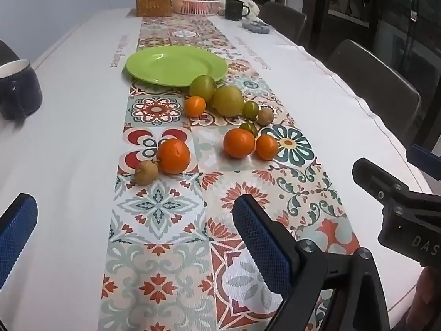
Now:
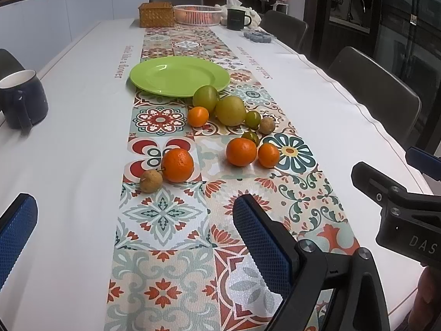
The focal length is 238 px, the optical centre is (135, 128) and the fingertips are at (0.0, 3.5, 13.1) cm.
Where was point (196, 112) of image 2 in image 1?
[193, 102]
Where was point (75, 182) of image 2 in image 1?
[69, 174]
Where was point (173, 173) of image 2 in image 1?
[169, 164]
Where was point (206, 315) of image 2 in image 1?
[202, 311]
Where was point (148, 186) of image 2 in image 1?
[144, 178]
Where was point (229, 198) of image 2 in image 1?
[226, 190]
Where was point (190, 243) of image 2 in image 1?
[186, 236]
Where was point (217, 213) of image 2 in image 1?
[214, 205]
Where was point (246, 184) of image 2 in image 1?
[244, 176]
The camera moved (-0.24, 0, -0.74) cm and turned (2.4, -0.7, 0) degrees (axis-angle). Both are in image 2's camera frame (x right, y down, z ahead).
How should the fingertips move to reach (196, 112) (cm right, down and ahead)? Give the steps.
Match in image 1: (193, 102)
Lens distortion: small
Corrected for the turn = (193, 102) rotated by (-2.4, 0.7, 0) degrees = (196, 112)
Parallax in x = 196 - 196 = 0 px, too small to triangulate
Depth by eye: about 36.6 cm
Right of the camera: about 9.7 cm
Down from the camera: about -2.5 cm
Offset = (right, down, depth) - fingertips = (9.7, -2.5, 36.6) - (0.0, 3.5, 13.1) = (9.7, -6.0, 23.5) cm
Would the fingertips close on that exact spot? no
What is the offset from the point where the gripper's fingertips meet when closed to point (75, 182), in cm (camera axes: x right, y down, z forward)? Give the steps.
Match in image 1: (69, 174)
Lens distortion: small
Corrected for the turn = (69, 174) rotated by (-2.4, 0.7, 0) degrees = (72, 184)
Parallax in x = 72 - 75 = -3 px, too small to triangulate
Depth by eye: about 30.0 cm
Right of the camera: about -7.8 cm
Down from the camera: about 7.1 cm
Offset = (right, down, depth) - fingertips = (-7.8, 7.1, 30.0) - (0.0, 3.5, 13.1) = (-7.8, 3.6, 16.9) cm
Would the fingertips close on that exact spot? no
